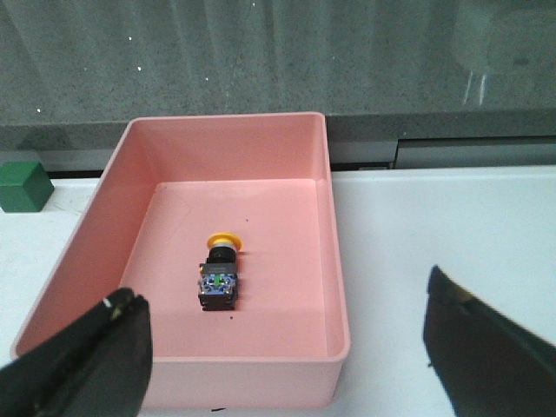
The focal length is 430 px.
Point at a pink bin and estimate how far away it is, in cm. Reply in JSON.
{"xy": [186, 178], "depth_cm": 58.2}
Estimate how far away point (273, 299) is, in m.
0.441
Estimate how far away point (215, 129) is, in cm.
52.7
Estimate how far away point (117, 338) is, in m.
0.096
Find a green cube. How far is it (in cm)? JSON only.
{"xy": [26, 186], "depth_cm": 53.8}
